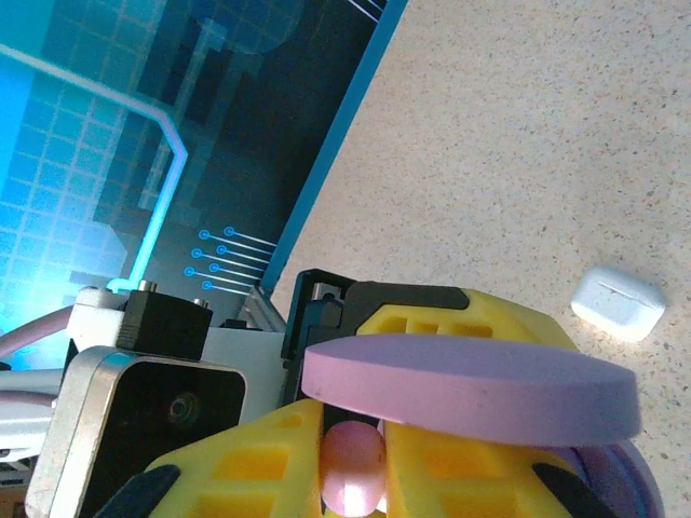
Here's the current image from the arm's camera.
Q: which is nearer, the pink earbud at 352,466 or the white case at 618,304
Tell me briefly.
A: the pink earbud
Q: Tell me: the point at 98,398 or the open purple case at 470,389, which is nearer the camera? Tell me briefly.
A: The open purple case at 470,389, it seems.
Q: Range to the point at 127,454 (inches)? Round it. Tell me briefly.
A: About 4 inches.
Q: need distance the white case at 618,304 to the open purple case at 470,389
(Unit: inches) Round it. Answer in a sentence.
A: It comes to 12 inches.
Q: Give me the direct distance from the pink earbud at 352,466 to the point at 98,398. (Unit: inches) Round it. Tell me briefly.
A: Roughly 2 inches in a straight line.
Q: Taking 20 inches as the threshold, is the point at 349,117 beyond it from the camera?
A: Yes.
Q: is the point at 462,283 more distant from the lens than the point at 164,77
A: No.
